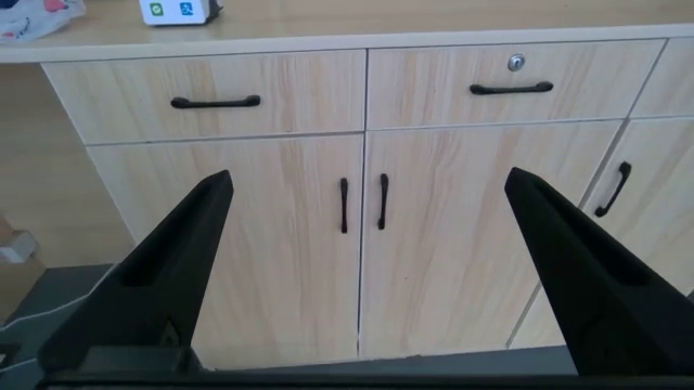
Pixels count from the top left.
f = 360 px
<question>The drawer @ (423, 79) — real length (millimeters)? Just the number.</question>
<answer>448</answer>
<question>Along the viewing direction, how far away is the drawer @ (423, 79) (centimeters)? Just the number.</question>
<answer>53.5</answer>
